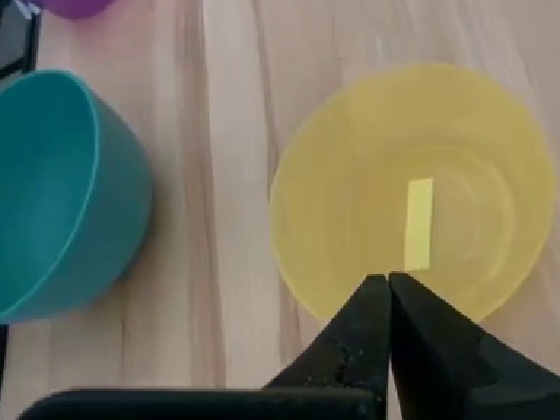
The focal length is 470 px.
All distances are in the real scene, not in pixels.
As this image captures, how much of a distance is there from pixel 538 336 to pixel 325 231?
4.08 inches

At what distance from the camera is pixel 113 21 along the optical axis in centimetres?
40.9

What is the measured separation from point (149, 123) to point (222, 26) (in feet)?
0.28

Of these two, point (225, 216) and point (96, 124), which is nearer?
point (96, 124)

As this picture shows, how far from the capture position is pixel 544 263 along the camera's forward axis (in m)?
0.19

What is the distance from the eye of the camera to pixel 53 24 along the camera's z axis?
1.499 ft

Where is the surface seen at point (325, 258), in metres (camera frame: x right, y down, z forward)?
(0.022, 0.023, 0.219)

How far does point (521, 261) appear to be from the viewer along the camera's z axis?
188 millimetres

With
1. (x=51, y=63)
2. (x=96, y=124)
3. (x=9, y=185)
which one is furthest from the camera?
(x=51, y=63)

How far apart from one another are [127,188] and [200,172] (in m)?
0.05

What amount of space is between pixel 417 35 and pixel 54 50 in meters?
0.34

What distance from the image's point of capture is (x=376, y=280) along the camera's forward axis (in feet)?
0.32

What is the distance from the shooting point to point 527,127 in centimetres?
19.8

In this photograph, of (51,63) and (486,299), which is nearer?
(486,299)

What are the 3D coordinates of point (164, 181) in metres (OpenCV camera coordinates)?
(-0.074, -0.019, 0.319)

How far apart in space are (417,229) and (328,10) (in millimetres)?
154

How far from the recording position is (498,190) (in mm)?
204

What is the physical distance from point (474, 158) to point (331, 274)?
87 mm

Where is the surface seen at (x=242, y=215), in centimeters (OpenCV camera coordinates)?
(-2.0, 0.3, 27.7)

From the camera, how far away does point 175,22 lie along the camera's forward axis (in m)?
0.36

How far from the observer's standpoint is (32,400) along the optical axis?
12.70 inches

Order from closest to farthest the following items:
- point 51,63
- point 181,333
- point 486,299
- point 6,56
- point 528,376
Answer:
point 528,376 < point 486,299 < point 181,333 < point 51,63 < point 6,56

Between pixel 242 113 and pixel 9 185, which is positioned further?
pixel 9 185
